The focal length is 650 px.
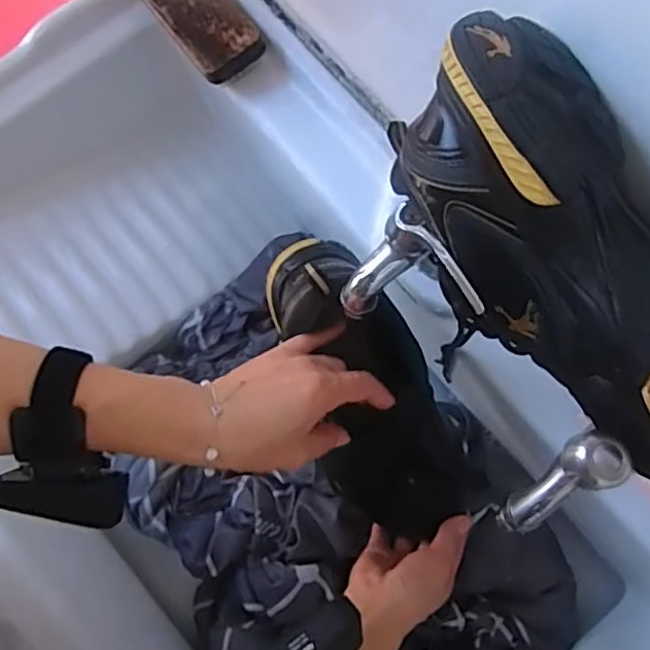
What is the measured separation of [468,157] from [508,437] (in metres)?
0.382

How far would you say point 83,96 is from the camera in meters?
0.670

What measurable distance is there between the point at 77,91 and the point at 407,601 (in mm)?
561

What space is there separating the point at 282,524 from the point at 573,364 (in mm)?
366

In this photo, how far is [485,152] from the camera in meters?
0.288

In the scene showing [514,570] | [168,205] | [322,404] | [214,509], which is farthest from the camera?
[168,205]

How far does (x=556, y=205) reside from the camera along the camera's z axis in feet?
0.909

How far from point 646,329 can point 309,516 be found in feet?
1.245

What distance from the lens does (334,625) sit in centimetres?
38.4

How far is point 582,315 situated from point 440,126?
0.113 meters

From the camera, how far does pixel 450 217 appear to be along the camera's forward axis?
0.311m

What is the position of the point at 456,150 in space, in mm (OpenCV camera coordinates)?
(63, -82, 301)

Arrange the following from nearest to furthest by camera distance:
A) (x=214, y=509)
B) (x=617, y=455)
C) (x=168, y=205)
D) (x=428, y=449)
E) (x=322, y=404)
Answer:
(x=617, y=455) < (x=322, y=404) < (x=428, y=449) < (x=214, y=509) < (x=168, y=205)

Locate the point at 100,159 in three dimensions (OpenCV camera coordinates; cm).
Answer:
(-23.1, -17.4, 70.8)

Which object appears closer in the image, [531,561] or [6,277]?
[531,561]

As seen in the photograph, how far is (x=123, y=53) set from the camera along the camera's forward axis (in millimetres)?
656

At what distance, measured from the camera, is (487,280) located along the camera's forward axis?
313 mm

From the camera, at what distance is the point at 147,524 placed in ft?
2.076

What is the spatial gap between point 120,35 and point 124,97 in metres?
0.060

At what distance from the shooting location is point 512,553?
58.1 cm

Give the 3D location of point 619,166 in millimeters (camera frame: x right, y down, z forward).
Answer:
(143, -77, 299)

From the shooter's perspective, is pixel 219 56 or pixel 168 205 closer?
pixel 219 56

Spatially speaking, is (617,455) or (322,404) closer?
(617,455)
